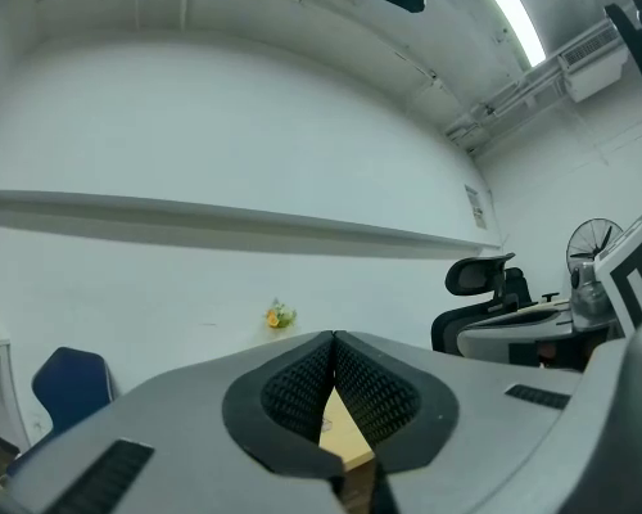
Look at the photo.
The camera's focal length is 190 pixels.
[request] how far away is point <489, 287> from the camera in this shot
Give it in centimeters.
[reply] I'd say 65.5 cm.
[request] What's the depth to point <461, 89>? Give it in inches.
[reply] 59.2 in.
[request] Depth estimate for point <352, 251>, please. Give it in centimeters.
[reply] The depth is 127.9 cm.
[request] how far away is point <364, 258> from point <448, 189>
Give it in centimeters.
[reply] Close to 145.6 cm.
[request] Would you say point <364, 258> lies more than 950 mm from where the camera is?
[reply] yep
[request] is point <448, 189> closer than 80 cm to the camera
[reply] nope
